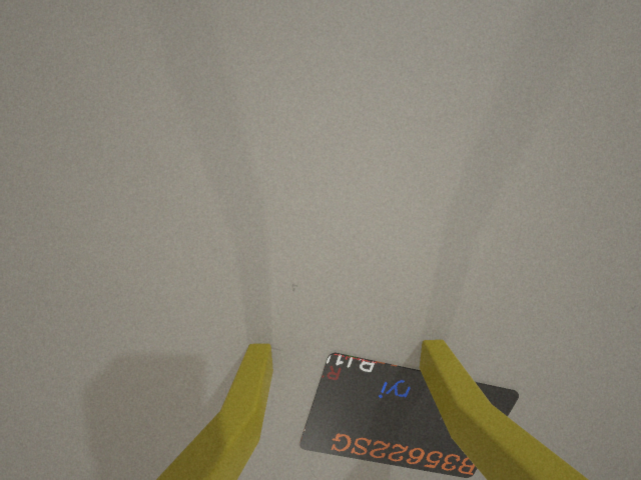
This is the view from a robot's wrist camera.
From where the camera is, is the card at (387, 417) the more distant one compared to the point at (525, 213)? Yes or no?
yes
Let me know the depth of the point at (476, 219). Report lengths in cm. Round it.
It's roughly 10 cm from the lens.
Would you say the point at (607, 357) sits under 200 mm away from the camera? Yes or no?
yes
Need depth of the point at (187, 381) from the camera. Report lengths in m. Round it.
The point at (187, 381) sits about 0.12 m away.
